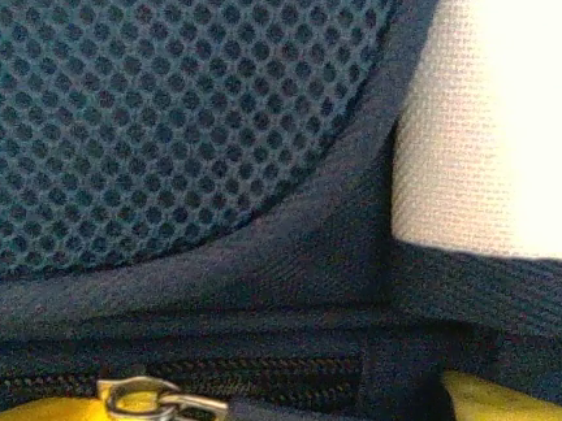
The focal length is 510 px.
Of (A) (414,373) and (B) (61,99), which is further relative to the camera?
(A) (414,373)

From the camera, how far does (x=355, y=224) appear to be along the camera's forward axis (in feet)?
0.241

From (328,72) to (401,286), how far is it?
1.24 inches

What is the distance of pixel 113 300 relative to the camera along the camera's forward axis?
0.207 ft

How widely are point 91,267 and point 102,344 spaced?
0.016 meters

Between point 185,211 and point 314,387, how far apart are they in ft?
0.116

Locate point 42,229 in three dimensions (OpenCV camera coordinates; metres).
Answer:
(-0.030, 0.002, 0.063)

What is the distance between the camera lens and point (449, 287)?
6.8cm

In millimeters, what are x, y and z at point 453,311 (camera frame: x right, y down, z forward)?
(23, 13, 68)

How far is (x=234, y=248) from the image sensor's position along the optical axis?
6.5 centimetres

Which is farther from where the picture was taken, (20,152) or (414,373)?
(414,373)

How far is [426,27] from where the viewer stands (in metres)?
0.062

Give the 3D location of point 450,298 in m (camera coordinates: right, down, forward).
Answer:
(0.022, 0.012, 0.068)

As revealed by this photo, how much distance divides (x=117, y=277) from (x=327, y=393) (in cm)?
3.7

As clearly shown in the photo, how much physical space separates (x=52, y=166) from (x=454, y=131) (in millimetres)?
50

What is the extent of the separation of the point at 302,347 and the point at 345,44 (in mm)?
44

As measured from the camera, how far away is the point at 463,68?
6.2 centimetres

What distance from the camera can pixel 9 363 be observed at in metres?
0.073

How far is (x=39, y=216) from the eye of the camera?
0.204 feet

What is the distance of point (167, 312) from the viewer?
0.073 metres
